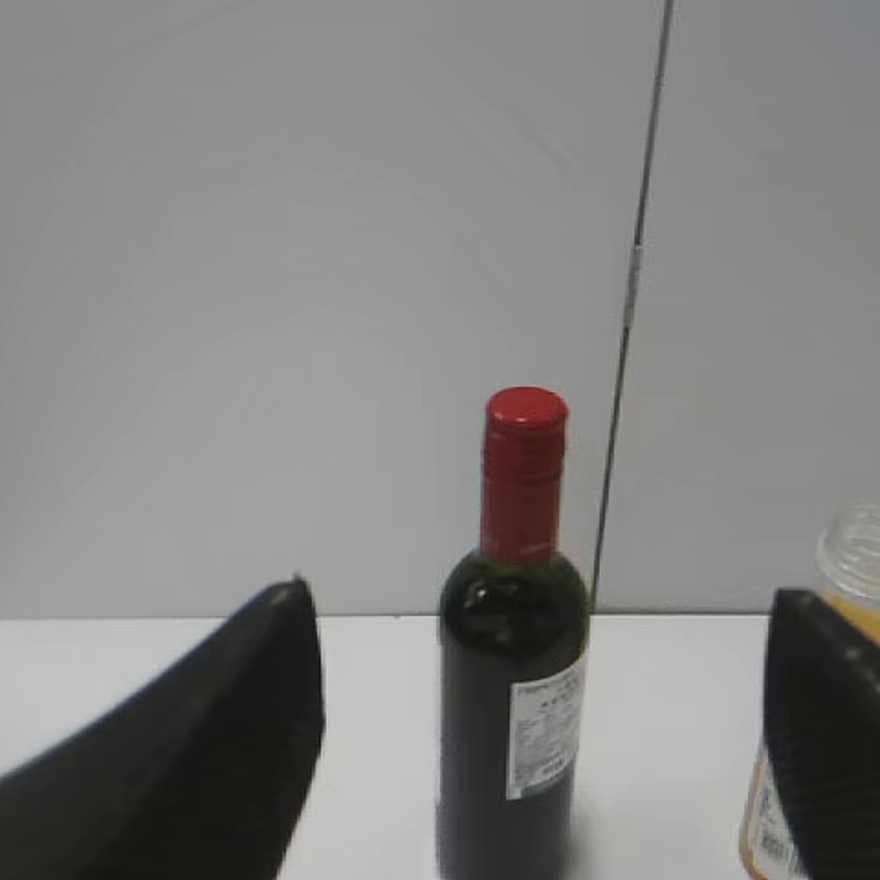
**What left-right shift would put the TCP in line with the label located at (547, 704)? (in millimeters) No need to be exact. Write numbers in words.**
right six millimetres

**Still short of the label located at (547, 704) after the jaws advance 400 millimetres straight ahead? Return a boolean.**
false

